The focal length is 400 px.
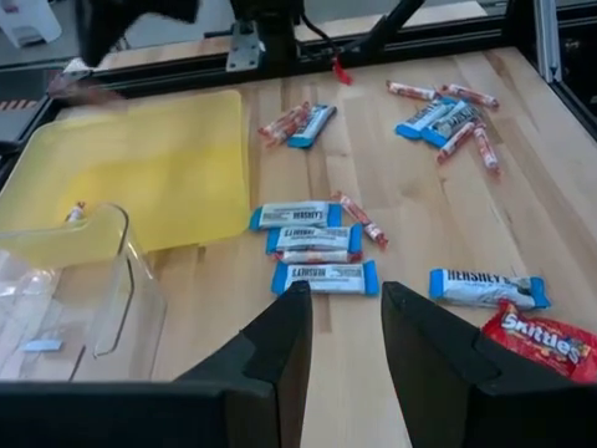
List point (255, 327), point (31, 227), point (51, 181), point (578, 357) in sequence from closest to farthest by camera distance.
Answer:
point (255, 327)
point (578, 357)
point (31, 227)
point (51, 181)

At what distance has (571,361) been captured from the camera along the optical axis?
28.2cm

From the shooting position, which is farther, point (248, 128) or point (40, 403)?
point (248, 128)

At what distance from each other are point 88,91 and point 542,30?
0.677 meters

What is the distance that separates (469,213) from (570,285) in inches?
4.31

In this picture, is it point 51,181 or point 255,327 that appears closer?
point 255,327

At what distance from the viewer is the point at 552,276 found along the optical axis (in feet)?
1.118

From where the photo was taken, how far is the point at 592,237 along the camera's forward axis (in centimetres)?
36.1

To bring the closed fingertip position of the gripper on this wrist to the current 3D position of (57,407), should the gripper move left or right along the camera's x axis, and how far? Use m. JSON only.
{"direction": "left", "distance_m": 0.035}

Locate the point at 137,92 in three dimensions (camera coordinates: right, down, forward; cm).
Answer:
(-25.4, -20.8, 64.4)

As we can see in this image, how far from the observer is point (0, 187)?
0.528m

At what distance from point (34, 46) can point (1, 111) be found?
958 millimetres

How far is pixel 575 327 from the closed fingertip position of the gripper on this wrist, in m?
0.283

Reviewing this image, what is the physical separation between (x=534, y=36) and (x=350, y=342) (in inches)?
20.46

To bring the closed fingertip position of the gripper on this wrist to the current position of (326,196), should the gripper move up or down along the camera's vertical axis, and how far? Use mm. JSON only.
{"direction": "up", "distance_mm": 51}

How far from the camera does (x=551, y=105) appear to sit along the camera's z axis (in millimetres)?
495

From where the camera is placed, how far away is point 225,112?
0.518 metres

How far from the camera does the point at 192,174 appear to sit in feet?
1.647

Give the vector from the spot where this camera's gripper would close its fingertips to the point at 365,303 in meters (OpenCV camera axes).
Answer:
(0.045, 0.049, 0.242)

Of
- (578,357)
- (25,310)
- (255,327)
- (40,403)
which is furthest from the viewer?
(25,310)

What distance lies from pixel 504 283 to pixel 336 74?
0.414 meters

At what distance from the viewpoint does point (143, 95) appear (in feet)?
2.115

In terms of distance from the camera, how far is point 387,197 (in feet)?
1.417

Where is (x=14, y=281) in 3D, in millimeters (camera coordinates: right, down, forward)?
(-298, 61, 427)

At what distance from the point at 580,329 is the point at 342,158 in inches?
11.49

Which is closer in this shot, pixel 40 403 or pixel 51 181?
pixel 40 403

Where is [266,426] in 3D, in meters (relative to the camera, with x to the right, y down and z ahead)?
(-0.004, 0.027, 0.053)
